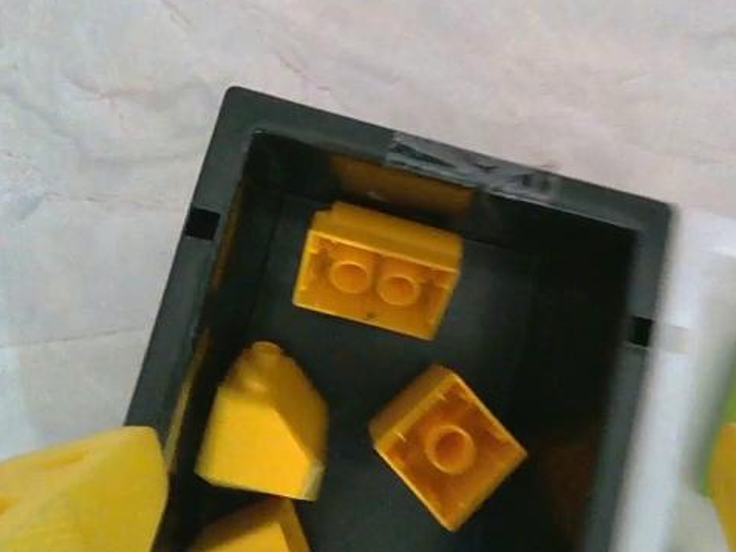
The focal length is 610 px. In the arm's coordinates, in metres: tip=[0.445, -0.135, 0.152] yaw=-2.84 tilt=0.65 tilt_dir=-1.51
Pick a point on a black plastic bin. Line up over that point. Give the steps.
Black plastic bin: at (319, 124)
Where the gripper would land: (371, 388)
Error right in the image ≈ -0.019 m
Error up in the image ≈ 0.070 m
Image right, in the arm's axes = (cos(yaw), sin(yaw)) = (cos(-2.84), sin(-2.84)) = (-0.955, -0.297)
Image up, in the arm's axes = (-sin(yaw), cos(yaw)) = (0.297, -0.955)
Move = error right × image right + error up × image up = -0.019 × (-0.955, -0.297) + 0.070 × (0.297, -0.955) = (0.039, -0.061) m
Goal = tip + move = (0.445, -0.135) + (0.039, -0.061) = (0.484, -0.196) m
Length of the move = √(0.039² + (-0.061)²) = 0.072 m
Lined up before the move (within 0.02 m)? 0.072 ≥ 0.02, so no
